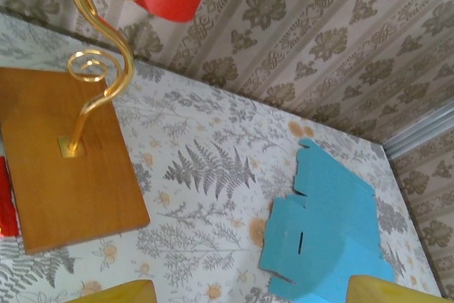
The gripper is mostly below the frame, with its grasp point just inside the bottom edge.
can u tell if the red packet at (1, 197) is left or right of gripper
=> left
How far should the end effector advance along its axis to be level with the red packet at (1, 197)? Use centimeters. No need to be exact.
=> approx. 18 cm
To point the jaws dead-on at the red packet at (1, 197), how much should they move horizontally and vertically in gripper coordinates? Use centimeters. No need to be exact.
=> left 23 cm, down 7 cm
